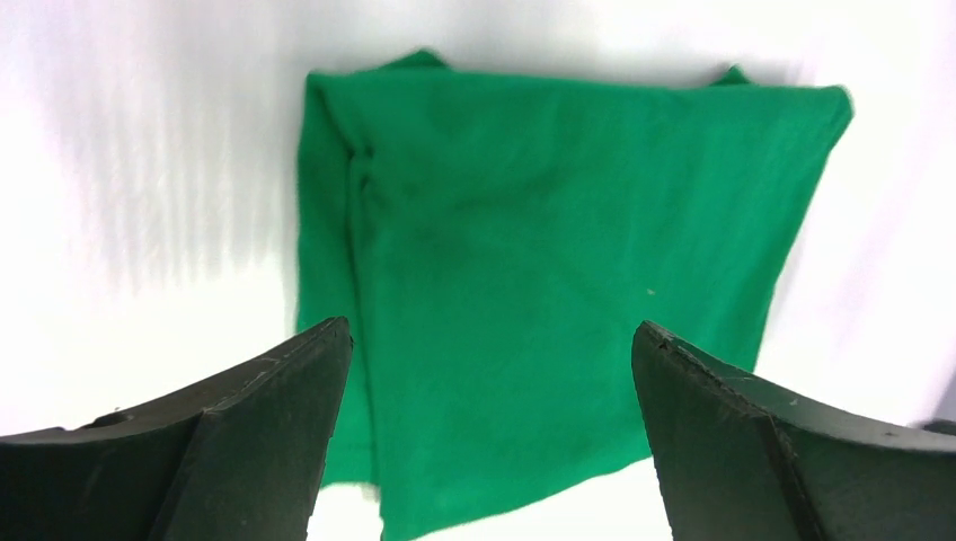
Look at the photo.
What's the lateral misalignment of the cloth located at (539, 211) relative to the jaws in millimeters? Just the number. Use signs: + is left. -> -22
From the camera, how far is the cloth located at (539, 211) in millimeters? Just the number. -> 206
